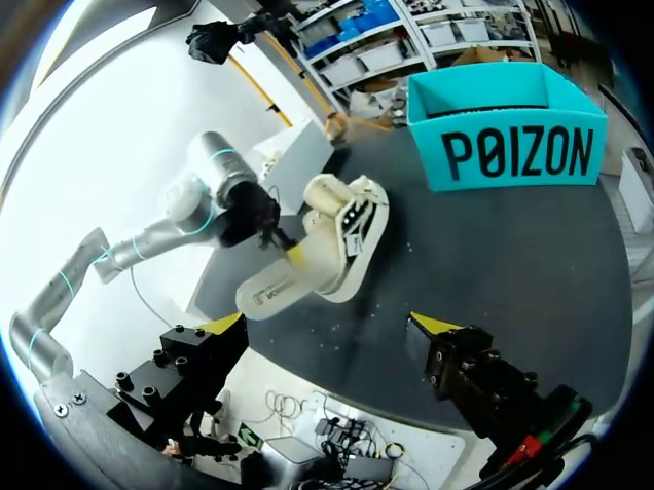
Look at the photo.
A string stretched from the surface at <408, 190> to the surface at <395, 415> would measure 40.9 centimeters.
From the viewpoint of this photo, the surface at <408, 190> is 42.1 centimeters away.
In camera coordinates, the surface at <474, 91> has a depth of 34.5 centimeters.
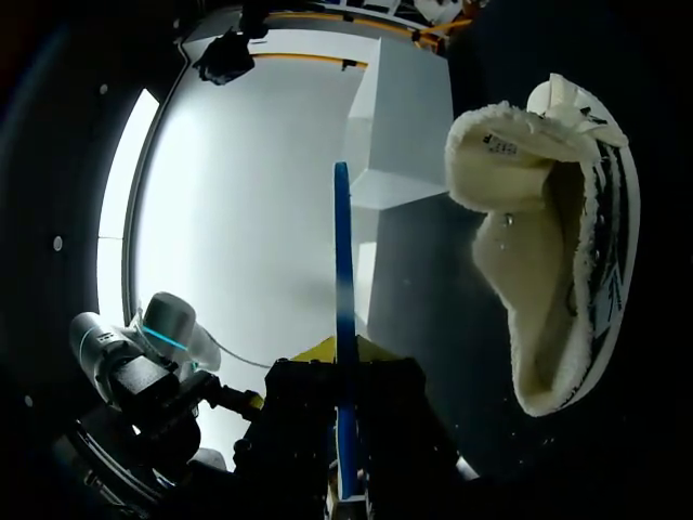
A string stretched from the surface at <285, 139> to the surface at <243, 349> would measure 157.5 centimeters.
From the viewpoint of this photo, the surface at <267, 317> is 152.2 centimeters away.
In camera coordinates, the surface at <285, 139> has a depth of 144.6 centimeters.
